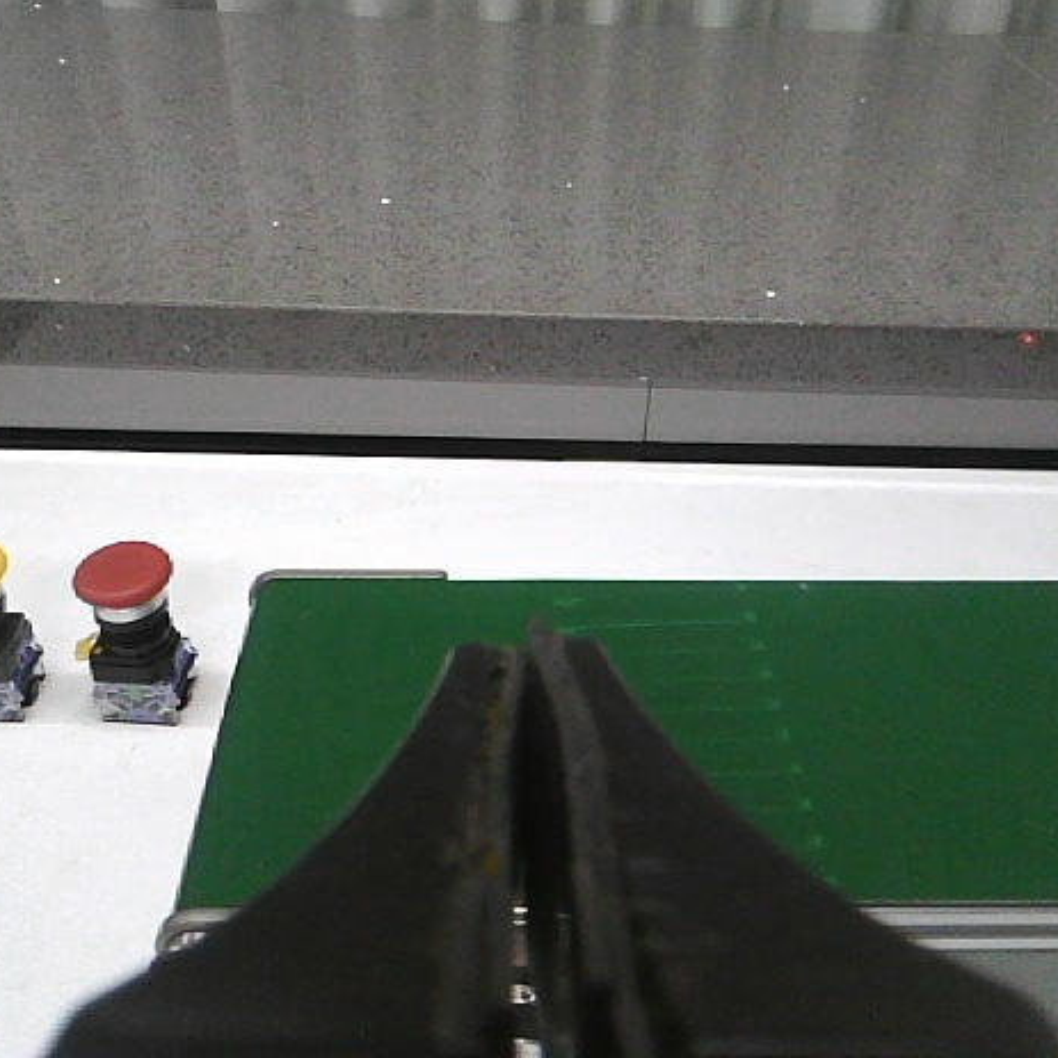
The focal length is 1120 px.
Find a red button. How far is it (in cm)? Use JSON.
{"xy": [129, 572], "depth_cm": 45.5}
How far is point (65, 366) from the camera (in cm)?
63.0
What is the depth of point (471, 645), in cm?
12.1
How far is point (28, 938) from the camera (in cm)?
40.4
